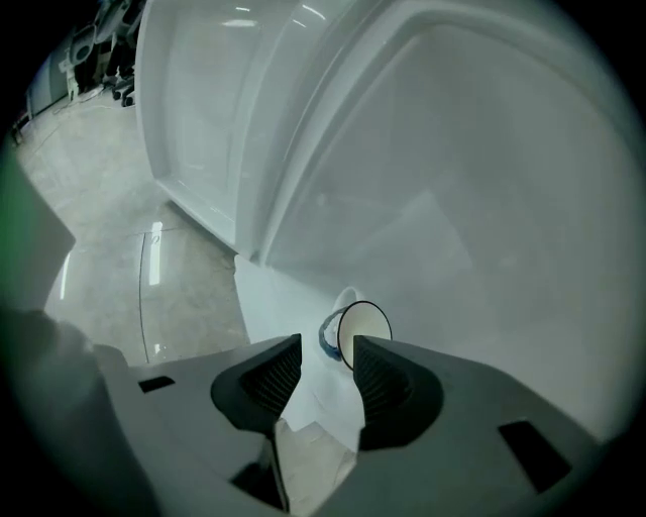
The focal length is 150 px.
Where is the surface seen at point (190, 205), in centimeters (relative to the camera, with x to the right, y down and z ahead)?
(-25.3, -9.8, 22.2)

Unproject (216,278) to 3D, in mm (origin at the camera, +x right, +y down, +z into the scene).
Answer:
(-200, 37, 244)

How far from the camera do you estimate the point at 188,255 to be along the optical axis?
0.763 ft

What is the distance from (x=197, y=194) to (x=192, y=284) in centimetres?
15.5

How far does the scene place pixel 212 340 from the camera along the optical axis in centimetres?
19.8

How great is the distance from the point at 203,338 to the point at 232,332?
0.050 meters

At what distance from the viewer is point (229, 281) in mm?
253

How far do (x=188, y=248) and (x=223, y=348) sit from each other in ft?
0.647

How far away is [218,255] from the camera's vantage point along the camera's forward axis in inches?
10.28

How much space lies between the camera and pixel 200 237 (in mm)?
256

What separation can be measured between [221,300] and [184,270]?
0.093 m

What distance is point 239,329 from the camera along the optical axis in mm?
227

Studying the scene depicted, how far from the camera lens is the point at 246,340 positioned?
0.224 m

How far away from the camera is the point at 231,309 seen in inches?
9.24
